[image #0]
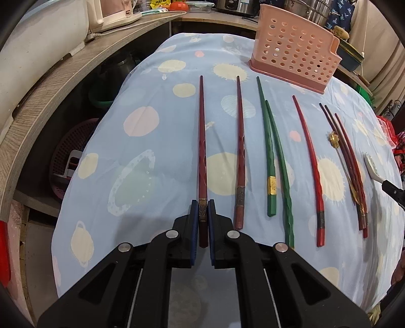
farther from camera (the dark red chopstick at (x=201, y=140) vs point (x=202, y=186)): The dark red chopstick at (x=201, y=140).
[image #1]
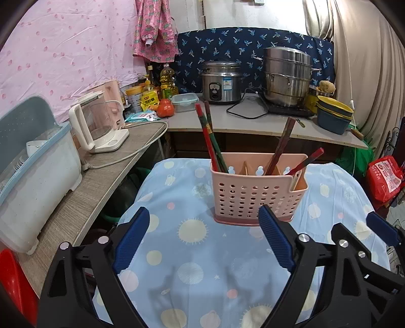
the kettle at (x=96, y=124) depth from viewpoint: 56.3 cm.
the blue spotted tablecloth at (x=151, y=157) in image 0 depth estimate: 15.3 cm.
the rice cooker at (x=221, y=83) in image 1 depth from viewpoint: 77.5 cm.
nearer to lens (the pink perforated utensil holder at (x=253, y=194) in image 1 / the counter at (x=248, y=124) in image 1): The pink perforated utensil holder.
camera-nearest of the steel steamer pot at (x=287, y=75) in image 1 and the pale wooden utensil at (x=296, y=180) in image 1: The pale wooden utensil.
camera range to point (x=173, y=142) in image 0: 16.4 cm.
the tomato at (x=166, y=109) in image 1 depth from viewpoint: 75.0 cm.
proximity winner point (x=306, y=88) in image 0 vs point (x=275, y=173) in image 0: Point (x=275, y=173) in image 0.
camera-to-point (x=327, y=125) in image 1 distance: 57.7 cm.
